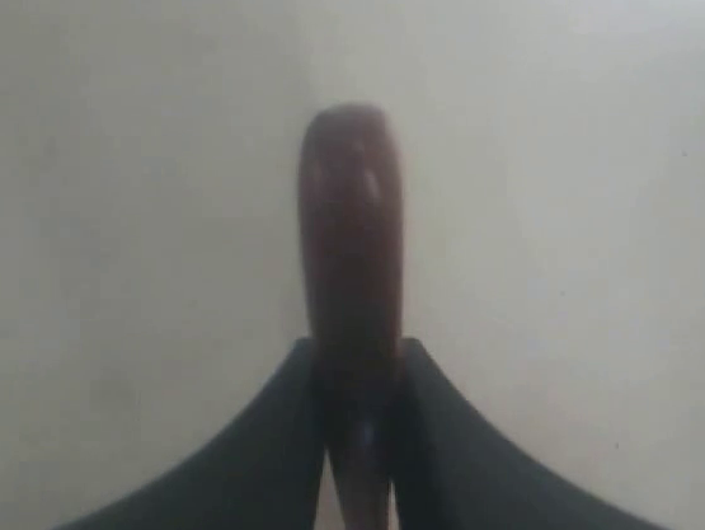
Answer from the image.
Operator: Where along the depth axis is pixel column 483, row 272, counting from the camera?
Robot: Approximately 18.0 centimetres
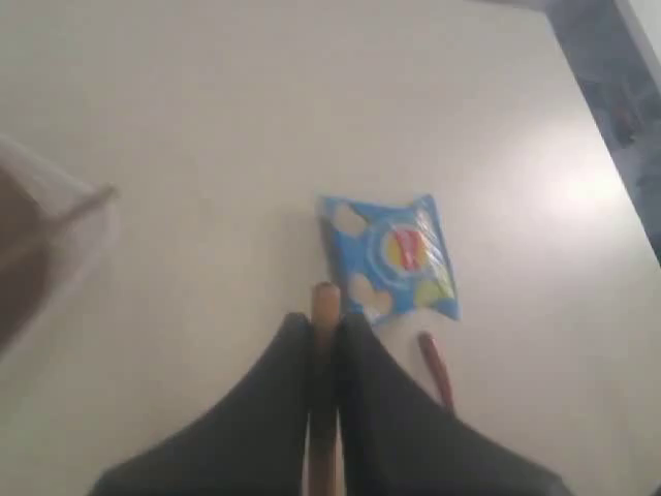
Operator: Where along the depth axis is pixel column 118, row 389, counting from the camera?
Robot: Approximately 33.2 centimetres
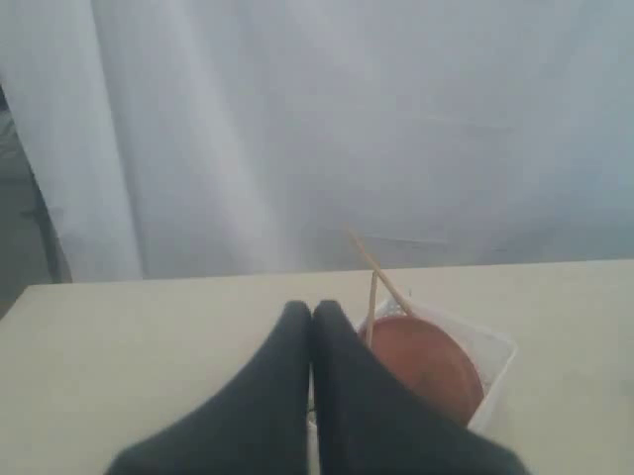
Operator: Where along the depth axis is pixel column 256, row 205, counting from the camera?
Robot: Approximately 100.5 centimetres
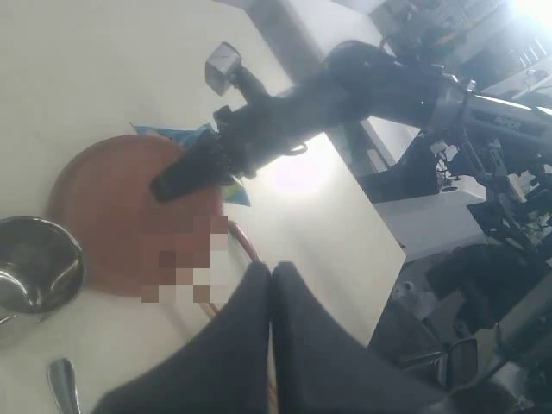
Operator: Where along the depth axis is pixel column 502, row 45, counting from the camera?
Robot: Approximately 307.9 centimetres
